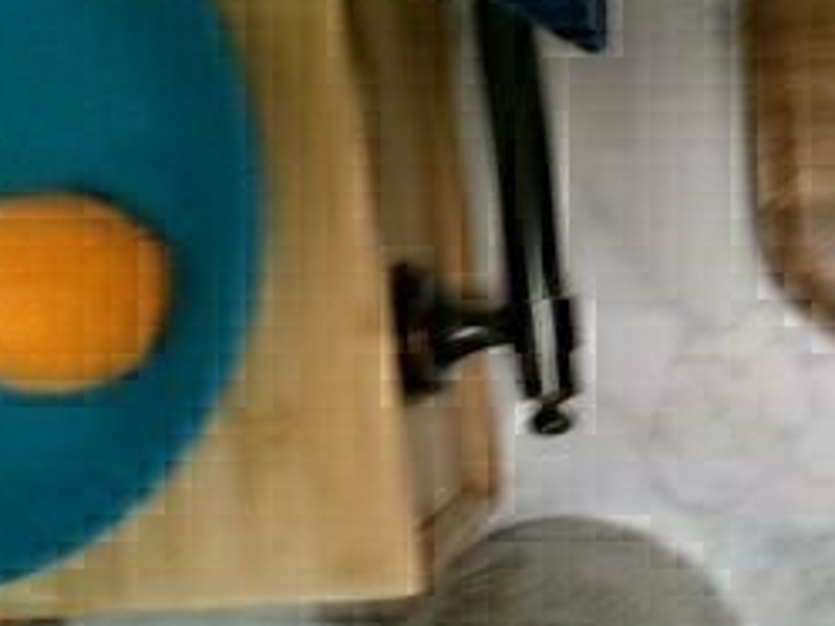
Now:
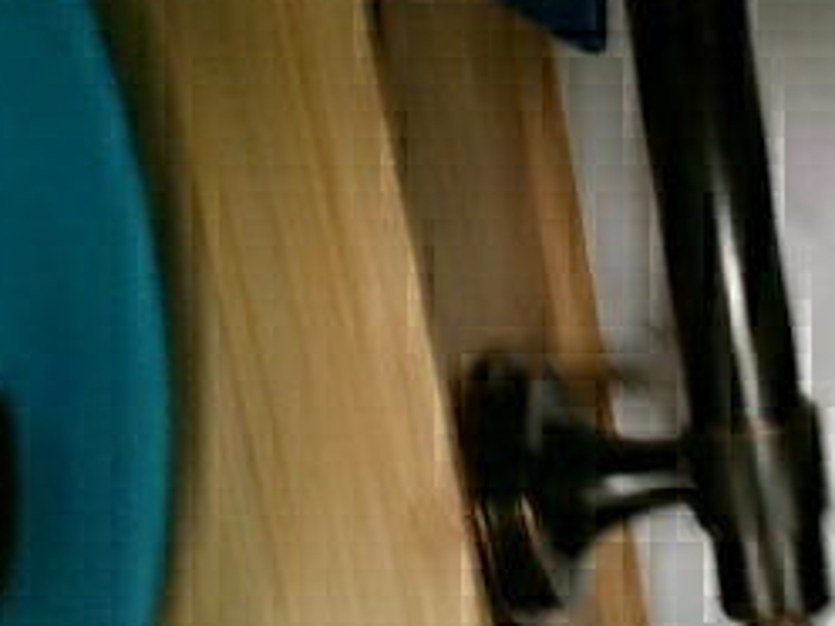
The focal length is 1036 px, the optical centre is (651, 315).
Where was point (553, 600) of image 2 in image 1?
[432, 387]
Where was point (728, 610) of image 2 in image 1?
[528, 392]
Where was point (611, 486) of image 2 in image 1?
[470, 330]
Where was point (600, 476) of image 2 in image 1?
[465, 325]
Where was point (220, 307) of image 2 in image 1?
[285, 211]
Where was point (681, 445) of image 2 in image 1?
[507, 312]
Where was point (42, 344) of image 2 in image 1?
[205, 220]
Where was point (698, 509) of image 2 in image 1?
[511, 345]
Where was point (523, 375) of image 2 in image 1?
[422, 271]
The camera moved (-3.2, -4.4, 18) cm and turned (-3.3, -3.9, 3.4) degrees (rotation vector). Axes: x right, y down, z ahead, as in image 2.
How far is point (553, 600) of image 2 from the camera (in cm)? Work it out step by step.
In image 1: (432, 387)
Lens distortion: small
Corrected for the turn = (432, 387) rotated by (3.3, 3.9, -3.4) degrees = (508, 337)
Disparity in y = 337 − 600 = -263 px
Pixels from centre = 337 − 315 = 22 px
Depth = (focal length × move down − pixels from centre × move ahead) ÷ disparity = (1036 × (-4.4) − 22 × 18) ÷ (-263) = (-4558.4 − 396) ÷ (-263) = -4954.4 ÷ (-263) = 18.8 cm
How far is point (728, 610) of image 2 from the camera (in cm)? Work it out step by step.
In image 1: (528, 392)
Lens distortion: small
Corrected for the turn = (528, 392) rotated by (3.3, 3.9, -3.4) degrees = (602, 337)
Disparity in y = 337 − 610 = -273 px
Pixels from centre = 337 − 315 = 22 px
Depth = (focal length × move down − pixels from centre × move ahead) ÷ disparity = (1036 × (-4.4) − 22 × 18) ÷ (-273) = (-4558.4 − 396) ÷ (-273) = -4954.4 ÷ (-273) = 18.1 cm
